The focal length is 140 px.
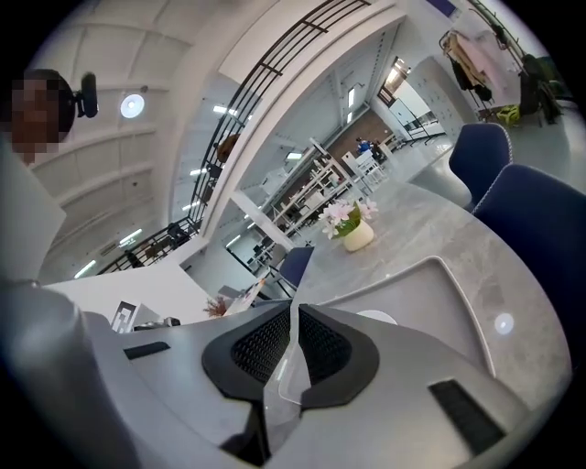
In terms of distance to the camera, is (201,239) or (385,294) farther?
(201,239)

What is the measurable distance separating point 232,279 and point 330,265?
5.372 meters

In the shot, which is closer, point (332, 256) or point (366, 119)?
point (332, 256)

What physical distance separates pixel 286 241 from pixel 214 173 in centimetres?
279.9

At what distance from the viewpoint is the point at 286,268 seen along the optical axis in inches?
33.54

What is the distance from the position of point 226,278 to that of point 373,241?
5.541 metres

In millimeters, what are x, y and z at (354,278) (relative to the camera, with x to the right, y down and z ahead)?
(195, 127, 408)

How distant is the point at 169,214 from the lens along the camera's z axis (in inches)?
188.40

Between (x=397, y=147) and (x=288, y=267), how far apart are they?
671.0 centimetres

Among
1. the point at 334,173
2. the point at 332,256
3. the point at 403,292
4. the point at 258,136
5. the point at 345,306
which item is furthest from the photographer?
the point at 334,173

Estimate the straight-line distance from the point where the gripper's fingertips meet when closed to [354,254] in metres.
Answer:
0.469

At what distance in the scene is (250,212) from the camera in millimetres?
3156

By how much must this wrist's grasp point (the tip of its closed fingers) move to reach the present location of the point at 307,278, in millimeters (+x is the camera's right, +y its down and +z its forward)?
(76, 148, 569)

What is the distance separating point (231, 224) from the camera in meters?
5.378

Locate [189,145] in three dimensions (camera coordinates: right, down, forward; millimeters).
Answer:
(-3909, -3516, 3884)

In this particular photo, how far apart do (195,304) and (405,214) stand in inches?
122.92

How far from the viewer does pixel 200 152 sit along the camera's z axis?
4.568 m

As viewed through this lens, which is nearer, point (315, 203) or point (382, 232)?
point (382, 232)

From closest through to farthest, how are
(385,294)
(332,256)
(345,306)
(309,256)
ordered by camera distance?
(385,294)
(345,306)
(332,256)
(309,256)

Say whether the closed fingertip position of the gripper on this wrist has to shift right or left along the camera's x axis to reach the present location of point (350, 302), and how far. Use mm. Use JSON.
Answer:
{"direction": "right", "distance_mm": 155}

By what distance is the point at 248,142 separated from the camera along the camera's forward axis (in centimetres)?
232.1

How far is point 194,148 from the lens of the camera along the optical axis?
4193 mm

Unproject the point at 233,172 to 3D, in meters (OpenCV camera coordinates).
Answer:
(-1.350, -1.464, 2.762)

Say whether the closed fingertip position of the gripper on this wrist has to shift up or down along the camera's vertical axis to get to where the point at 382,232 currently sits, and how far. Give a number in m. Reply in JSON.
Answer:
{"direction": "up", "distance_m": 0.075}

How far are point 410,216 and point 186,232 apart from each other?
18.665ft

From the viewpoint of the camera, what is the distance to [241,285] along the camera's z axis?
5.169 m

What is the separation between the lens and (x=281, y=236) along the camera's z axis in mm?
3275
